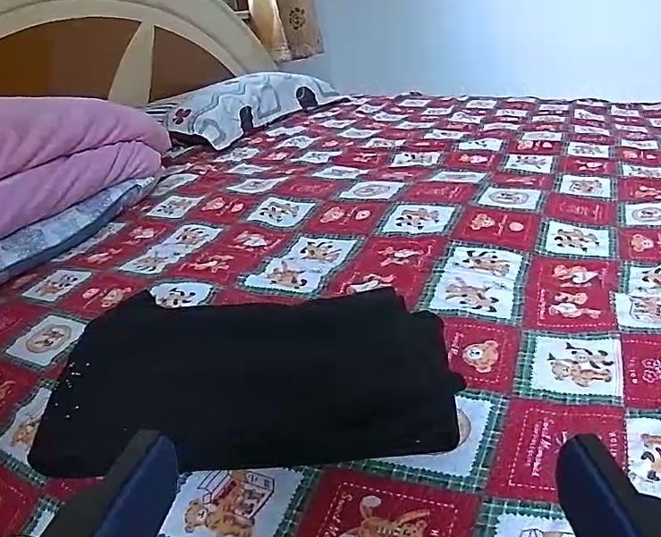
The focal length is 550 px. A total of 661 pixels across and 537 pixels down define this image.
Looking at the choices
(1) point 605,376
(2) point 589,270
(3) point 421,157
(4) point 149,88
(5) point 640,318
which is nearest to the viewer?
(1) point 605,376

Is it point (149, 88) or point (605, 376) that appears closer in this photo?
point (605, 376)

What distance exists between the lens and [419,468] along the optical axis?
0.316 metres

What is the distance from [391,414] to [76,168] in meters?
0.639

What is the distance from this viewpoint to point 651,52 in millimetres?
1911

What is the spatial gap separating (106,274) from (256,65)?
1362mm

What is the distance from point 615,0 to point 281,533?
7.803 feet

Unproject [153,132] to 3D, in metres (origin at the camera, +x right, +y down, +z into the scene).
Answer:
(-0.313, -0.239, 0.911)

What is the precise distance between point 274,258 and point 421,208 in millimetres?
204

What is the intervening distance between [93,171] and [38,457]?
548mm

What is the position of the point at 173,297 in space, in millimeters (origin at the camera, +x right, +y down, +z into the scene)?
(-161, 30, 548)

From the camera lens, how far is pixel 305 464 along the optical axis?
1.081 ft

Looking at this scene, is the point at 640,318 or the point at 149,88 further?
the point at 149,88

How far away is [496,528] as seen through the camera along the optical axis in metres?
0.270

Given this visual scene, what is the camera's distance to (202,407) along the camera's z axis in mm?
357

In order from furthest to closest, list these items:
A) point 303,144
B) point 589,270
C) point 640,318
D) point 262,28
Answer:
1. point 262,28
2. point 303,144
3. point 589,270
4. point 640,318

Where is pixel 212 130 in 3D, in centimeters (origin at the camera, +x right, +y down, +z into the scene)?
(-25.0, -29.0, 111.6)

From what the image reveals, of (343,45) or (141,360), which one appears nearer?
(141,360)

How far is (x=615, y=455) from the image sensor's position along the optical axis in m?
0.299

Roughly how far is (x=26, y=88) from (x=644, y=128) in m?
1.365

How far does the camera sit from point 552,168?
809 millimetres

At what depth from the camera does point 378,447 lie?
331mm

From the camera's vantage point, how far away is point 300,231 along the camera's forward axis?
68.8 cm
